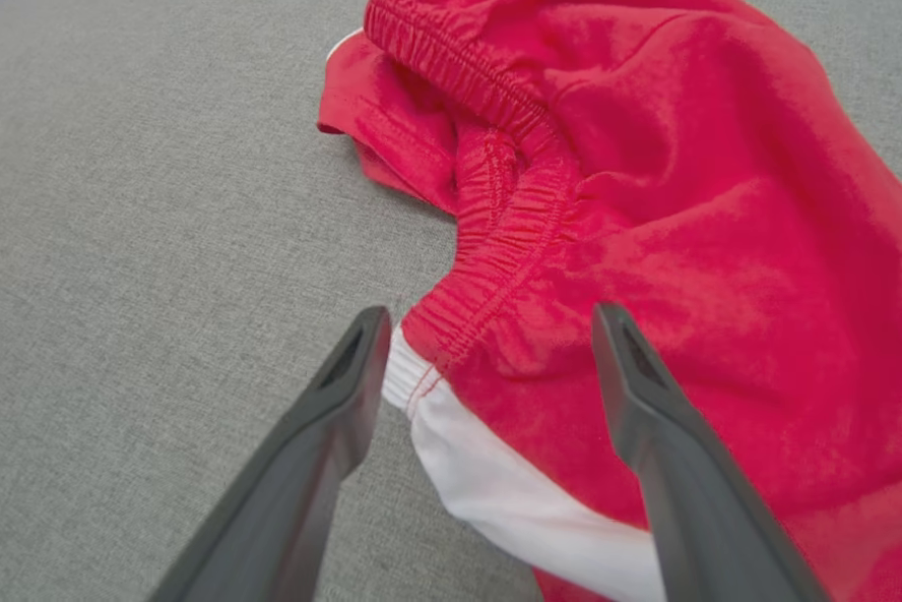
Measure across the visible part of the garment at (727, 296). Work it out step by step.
True size ≈ 13.4 cm
Edge pixels: (453, 515), (887, 169)
Size in the image = √((887 − 453)² + (515 − 169)²) = 555 px
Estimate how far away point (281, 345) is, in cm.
17.1
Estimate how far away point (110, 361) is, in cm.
18.1
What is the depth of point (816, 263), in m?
0.13
